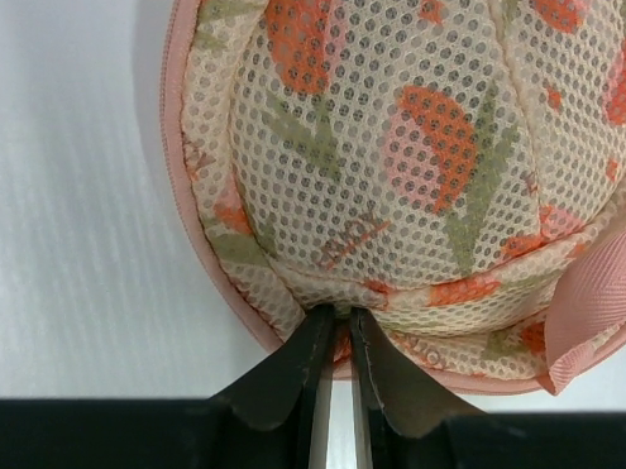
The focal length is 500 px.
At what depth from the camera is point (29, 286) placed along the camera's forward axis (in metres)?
0.121

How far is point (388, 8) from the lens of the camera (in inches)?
4.42

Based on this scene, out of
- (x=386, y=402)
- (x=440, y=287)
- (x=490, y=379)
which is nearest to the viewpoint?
(x=386, y=402)

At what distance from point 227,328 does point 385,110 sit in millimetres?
73

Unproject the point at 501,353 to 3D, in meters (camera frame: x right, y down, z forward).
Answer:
(0.063, 0.040, 0.165)

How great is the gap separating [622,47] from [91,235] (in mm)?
150

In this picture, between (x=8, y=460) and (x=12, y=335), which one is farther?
(x=12, y=335)

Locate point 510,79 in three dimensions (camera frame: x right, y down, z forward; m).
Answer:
(0.048, -0.038, 0.122)

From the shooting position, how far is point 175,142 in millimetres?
119

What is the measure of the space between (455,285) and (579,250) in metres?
0.046

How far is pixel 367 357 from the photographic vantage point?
4.02 inches

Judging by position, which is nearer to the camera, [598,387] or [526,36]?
[526,36]

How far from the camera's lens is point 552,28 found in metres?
0.125

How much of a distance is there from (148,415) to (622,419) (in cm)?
3.3

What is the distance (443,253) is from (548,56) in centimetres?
5.6

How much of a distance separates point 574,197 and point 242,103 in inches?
3.83

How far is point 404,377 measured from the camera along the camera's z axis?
3.54 inches

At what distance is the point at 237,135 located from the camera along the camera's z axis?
0.122 meters

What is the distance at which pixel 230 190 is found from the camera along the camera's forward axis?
12.5 centimetres

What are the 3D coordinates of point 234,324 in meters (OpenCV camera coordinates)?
(-0.023, 0.025, 0.142)

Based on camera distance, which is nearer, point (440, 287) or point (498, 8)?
point (498, 8)

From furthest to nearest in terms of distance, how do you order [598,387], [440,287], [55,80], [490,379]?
[598,387]
[490,379]
[440,287]
[55,80]

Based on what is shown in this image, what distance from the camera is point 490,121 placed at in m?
0.123
